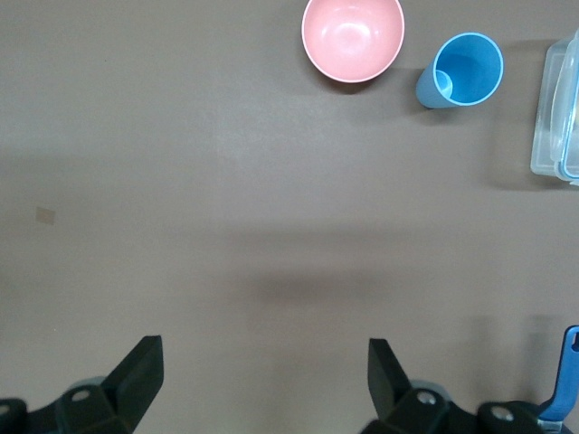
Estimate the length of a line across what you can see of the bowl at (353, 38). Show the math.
Physical span ≈ 13.2 cm
Edge pixels: (303, 41), (402, 41)
Span in pixels = 402 − 303 = 99 px
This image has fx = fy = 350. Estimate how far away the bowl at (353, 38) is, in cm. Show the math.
Distance = focal length × physical span / span in pixels = 350 × 13.2 / 99 = 46.7 cm
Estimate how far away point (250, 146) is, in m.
0.537
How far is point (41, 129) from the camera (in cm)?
53.9
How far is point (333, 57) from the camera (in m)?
0.502
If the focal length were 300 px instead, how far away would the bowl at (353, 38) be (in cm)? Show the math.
Distance = focal length × physical span / span in pixels = 300 × 13.2 / 99 = 40.0 cm
